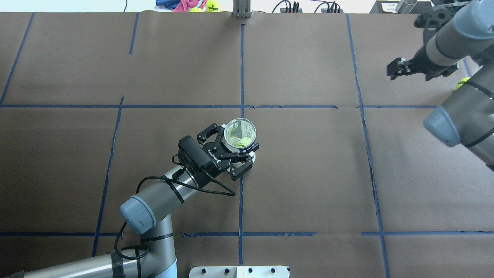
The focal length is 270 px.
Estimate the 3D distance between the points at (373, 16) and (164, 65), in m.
0.810
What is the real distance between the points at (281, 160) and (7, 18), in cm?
115.8
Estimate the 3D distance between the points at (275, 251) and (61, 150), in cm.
71.2
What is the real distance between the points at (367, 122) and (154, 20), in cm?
85.3
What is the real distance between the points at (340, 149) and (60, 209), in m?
0.850
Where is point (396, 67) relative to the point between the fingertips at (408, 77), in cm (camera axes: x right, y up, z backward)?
-8.3, 0.6, 8.6
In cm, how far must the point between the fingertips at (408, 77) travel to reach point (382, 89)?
17.1
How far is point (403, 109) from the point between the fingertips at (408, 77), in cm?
17.2
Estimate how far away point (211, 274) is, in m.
0.708
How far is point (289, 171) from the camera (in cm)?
82.2
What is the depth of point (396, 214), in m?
0.779
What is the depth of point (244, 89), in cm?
92.4
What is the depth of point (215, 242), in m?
0.745
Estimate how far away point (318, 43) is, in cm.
98.7
